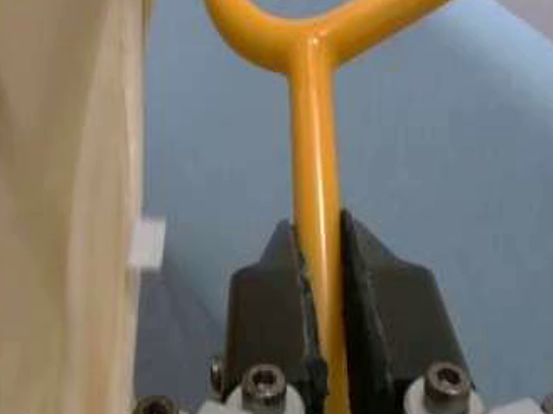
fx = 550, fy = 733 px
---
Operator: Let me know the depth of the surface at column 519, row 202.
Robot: 493 mm
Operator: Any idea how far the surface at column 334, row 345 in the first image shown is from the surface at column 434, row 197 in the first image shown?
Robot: 435 mm
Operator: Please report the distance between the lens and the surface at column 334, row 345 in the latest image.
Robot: 119 mm
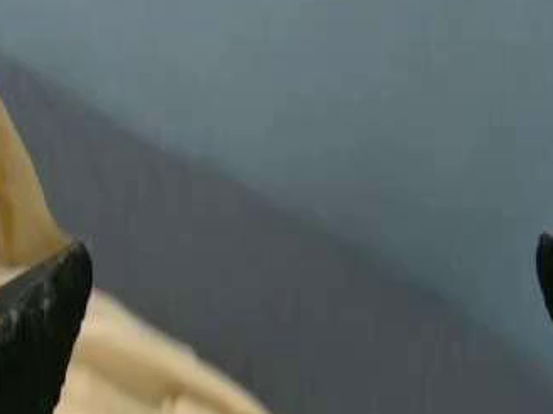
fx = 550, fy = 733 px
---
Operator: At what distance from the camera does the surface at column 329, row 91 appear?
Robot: 585 mm
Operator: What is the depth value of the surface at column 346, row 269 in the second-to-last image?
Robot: 125 mm
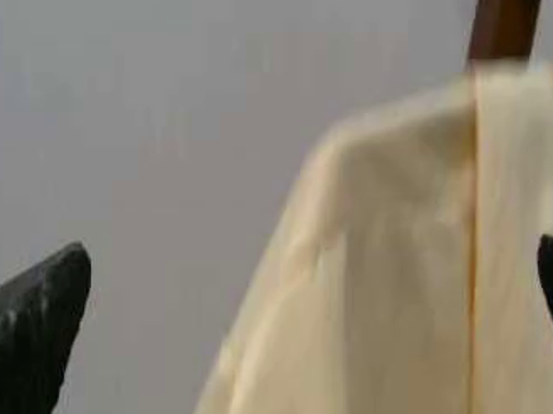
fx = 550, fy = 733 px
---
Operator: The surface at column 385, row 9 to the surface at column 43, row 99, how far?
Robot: 372 mm
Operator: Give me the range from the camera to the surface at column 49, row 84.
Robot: 577 mm
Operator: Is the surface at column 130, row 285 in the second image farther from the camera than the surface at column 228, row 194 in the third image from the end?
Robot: no
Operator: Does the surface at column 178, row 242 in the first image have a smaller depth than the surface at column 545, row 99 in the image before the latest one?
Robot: no
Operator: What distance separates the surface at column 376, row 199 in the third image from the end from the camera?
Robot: 561 mm
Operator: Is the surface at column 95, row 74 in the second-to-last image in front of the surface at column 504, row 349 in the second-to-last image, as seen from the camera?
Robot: no
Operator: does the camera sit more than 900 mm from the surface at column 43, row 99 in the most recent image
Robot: no
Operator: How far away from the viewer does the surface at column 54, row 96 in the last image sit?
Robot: 574 mm
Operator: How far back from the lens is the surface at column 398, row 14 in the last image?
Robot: 618 mm
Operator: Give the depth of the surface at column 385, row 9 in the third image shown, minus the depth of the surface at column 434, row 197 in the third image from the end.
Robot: 85 mm
